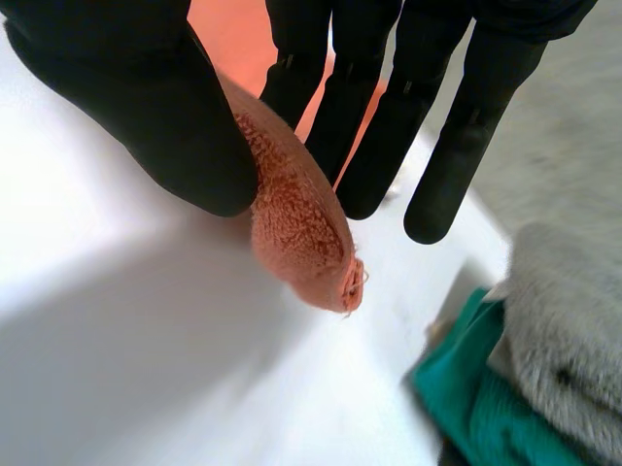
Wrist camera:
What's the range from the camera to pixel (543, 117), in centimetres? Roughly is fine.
~54cm
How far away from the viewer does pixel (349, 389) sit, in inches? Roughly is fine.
~10in
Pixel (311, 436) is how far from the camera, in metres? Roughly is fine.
~0.23m
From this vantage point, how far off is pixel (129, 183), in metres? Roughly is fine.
~0.23m
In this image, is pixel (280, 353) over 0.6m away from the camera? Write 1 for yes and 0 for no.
0
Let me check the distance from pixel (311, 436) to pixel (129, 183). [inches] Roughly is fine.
~7in
